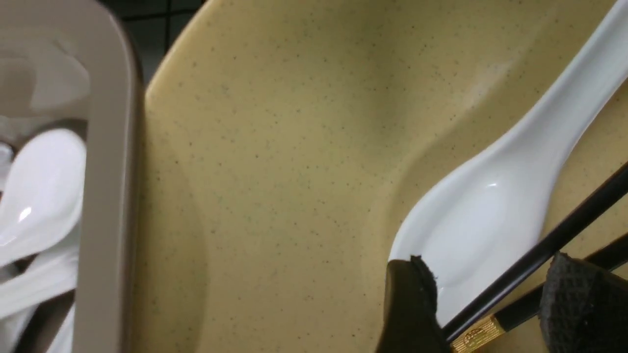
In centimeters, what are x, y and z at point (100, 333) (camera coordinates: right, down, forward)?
(-5.6, 3.9, 11.6)

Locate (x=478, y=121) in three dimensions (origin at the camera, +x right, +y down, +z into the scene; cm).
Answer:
(6.2, -2.3, 16.9)

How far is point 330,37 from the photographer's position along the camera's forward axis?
0.142 m

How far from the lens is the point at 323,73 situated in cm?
14.9

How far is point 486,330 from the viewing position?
0.152 meters

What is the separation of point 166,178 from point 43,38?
0.171 feet

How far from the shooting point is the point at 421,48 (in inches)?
6.01

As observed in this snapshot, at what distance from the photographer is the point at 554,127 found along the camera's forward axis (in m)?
0.157

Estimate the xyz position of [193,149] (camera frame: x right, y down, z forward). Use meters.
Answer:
(-0.038, -0.010, 0.137)

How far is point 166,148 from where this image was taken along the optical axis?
0.132 metres

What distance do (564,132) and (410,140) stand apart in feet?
0.174

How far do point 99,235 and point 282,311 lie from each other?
72 millimetres

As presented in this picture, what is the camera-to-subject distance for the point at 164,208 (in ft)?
0.442

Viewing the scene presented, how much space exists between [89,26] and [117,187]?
45 mm

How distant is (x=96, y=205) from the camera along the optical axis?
0.119 metres

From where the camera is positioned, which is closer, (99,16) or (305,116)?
(99,16)

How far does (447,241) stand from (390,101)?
58 millimetres

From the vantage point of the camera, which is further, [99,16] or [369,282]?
[369,282]

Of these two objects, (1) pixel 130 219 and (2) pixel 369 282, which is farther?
(2) pixel 369 282

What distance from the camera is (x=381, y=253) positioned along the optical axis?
7.13 inches

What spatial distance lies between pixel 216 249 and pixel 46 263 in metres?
0.102
